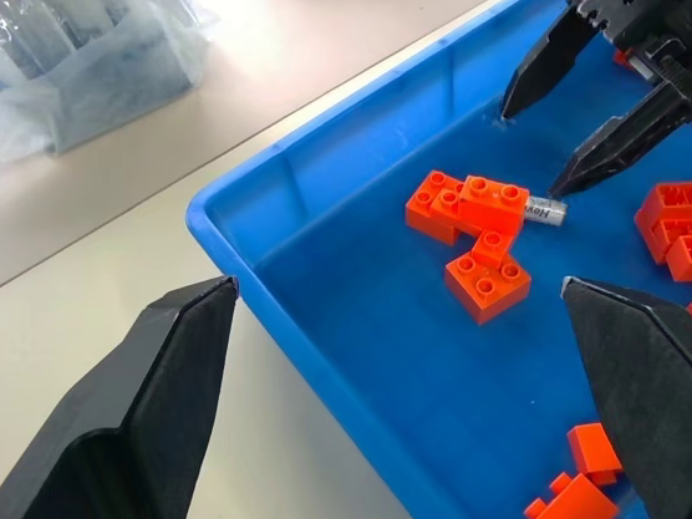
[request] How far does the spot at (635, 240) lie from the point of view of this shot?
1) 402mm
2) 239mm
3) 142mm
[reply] 2)
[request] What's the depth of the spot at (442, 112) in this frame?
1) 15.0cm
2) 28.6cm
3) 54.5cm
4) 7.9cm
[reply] 2)
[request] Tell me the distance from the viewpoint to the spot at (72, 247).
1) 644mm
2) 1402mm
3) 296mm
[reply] 3)
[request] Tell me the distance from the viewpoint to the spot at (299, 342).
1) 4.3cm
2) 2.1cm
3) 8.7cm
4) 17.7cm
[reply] 4)
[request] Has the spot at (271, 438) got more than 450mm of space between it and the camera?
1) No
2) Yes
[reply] 1)
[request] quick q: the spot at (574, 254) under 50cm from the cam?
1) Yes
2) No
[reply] 1)
